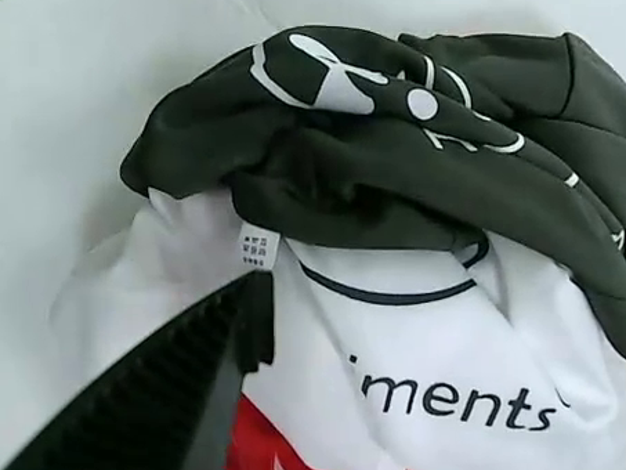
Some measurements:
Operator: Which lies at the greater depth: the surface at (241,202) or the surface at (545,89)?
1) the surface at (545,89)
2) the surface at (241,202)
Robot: 1)
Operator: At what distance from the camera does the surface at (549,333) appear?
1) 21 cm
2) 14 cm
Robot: 1)
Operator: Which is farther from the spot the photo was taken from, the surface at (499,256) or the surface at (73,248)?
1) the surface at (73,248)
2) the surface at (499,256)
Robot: 1)
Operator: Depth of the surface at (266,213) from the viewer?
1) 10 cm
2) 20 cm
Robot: 2)
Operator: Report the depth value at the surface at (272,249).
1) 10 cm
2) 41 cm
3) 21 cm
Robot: 3)
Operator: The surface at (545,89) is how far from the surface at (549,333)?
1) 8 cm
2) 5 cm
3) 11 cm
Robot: 3)
